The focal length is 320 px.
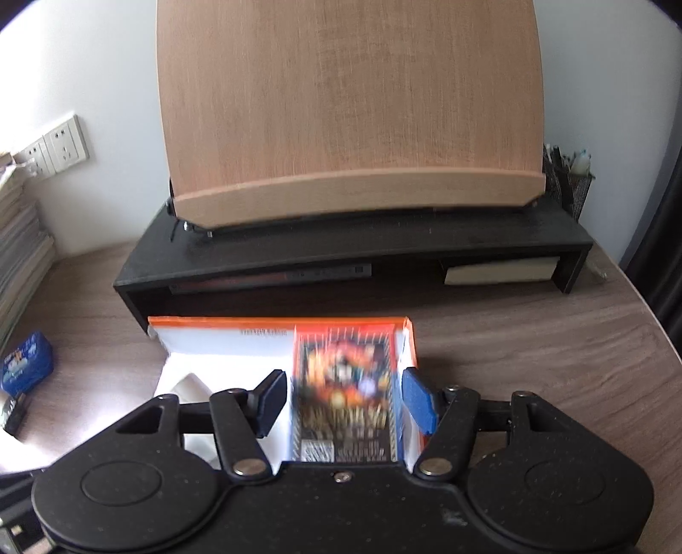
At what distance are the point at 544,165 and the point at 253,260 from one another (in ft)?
1.383

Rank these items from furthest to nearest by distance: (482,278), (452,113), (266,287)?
(266,287), (482,278), (452,113)

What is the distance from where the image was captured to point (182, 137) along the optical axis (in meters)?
0.249

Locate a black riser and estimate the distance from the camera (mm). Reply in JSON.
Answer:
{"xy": [341, 256], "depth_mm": 258}

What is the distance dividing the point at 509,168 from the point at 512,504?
12.85 inches

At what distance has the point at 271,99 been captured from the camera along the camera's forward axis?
0.791ft

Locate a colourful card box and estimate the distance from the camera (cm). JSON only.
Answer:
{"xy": [345, 392], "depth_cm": 13.1}

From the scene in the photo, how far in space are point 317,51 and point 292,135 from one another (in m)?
0.085

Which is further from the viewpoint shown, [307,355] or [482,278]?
[482,278]

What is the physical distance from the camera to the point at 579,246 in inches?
10.31

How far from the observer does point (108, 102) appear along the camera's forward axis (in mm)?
294

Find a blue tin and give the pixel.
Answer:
[28,362]

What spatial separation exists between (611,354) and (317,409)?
31.9cm

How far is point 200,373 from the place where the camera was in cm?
26.4

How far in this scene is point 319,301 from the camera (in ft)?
1.071

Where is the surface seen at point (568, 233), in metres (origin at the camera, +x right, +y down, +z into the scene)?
(0.236, -0.069, 0.269)

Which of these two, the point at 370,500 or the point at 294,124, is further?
the point at 294,124

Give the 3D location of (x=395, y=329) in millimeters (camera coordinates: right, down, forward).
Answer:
(40, 23, 240)

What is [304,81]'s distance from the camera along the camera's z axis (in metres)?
0.235

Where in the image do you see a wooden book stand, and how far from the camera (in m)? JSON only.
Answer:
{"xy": [350, 107], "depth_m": 0.249}

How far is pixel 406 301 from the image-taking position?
12.52 inches
